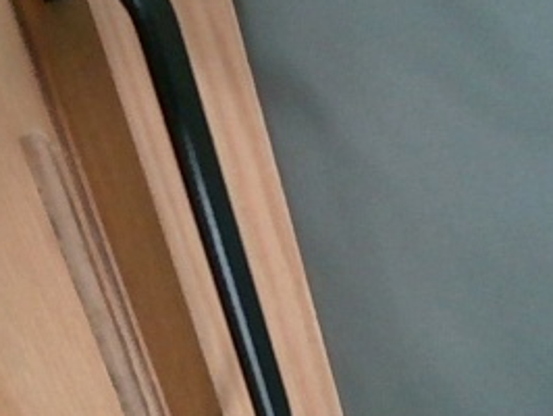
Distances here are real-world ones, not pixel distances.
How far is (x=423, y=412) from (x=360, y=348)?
0.147ft

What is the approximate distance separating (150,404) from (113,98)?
91 millimetres

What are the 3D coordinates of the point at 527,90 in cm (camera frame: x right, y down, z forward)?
(9.6, -4.6, 31.8)

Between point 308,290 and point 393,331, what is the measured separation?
0.146 ft

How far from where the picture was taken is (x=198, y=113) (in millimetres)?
214

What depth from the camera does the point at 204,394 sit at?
0.265 m

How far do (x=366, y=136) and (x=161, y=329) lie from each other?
144mm

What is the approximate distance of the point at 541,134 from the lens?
0.323 metres

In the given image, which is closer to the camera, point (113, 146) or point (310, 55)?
point (113, 146)

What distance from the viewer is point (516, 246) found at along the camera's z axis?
34.6 centimetres

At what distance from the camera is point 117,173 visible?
0.230m

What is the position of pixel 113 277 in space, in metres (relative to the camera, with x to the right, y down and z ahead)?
(-0.046, 0.020, 0.223)

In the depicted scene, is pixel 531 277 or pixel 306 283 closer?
pixel 531 277

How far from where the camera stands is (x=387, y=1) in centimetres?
32.0

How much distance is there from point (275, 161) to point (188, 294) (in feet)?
0.386

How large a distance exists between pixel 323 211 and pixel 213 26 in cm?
10.2

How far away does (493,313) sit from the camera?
0.363 metres

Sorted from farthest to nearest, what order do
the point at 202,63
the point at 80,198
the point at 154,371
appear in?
1. the point at 202,63
2. the point at 154,371
3. the point at 80,198

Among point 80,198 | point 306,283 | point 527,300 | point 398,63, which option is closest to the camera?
point 80,198

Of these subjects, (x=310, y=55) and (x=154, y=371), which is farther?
(x=310, y=55)

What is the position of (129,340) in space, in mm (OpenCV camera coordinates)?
(-42, 38, 227)

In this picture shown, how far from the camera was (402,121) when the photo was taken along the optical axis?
0.340 meters

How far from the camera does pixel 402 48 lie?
1.072ft
